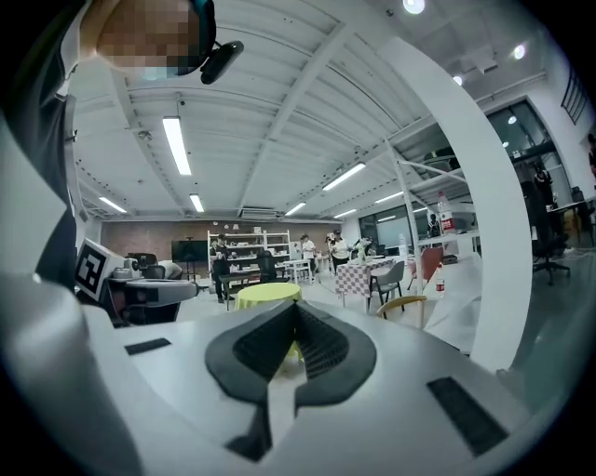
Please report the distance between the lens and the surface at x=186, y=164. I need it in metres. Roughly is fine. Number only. 1.64
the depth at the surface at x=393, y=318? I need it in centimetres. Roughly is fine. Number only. 152
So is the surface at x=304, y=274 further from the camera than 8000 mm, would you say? nope
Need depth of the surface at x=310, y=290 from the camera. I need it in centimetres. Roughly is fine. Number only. 360
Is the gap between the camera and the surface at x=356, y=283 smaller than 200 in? yep
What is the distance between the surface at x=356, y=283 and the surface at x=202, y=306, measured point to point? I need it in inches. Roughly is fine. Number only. 127
